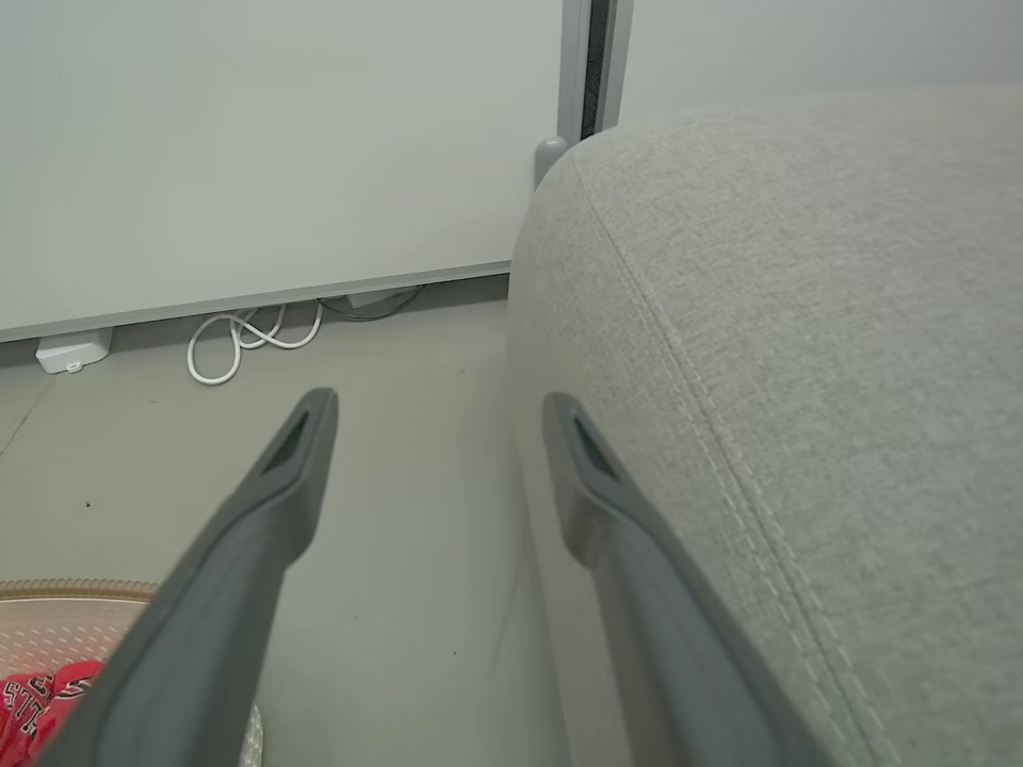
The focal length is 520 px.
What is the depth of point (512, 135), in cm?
60.3
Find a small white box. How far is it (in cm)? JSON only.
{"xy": [72, 348], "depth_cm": 75.2}
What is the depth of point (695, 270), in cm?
21.4
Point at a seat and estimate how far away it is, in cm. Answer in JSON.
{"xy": [886, 373], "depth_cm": 15.1}
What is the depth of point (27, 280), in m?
0.670
